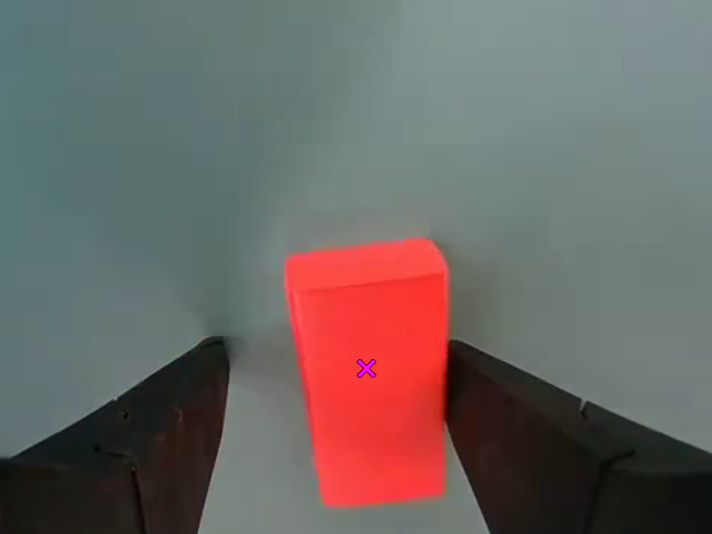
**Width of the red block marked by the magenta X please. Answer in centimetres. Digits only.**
2.8

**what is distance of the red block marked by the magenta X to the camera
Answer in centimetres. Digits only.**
9.2

